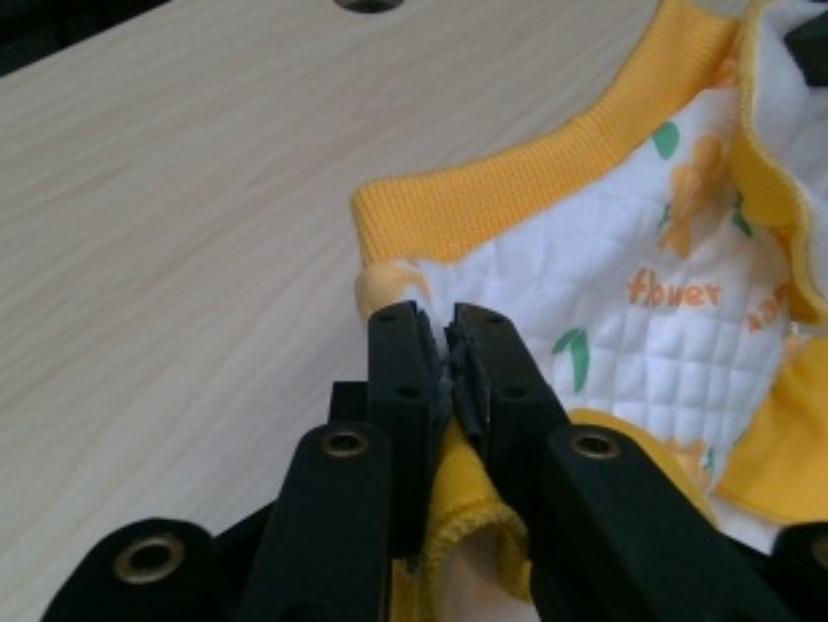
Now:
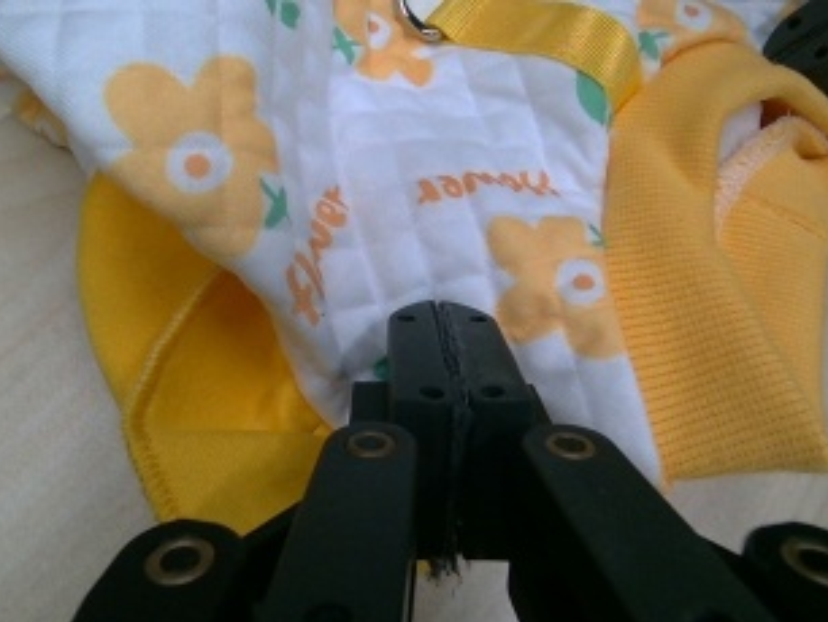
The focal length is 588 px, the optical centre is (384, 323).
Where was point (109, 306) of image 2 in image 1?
out of view
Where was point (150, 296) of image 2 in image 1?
out of view
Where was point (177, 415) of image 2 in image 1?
out of view
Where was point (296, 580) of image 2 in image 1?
on the gripper
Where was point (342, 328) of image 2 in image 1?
out of view
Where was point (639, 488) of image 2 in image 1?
on the gripper
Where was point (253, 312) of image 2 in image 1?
out of view
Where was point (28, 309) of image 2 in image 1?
out of view
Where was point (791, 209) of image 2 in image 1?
out of view
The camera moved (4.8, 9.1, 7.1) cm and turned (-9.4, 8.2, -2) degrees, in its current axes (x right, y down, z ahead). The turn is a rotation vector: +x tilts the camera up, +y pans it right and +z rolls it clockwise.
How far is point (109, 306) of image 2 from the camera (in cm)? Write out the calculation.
Same point in image 1: out of view, so can't triangulate
Estimated depth ≈ 9.5 cm
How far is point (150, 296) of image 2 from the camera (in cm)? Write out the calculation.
Same point in image 1: out of view, so can't triangulate
Estimated depth ≈ 9.5 cm
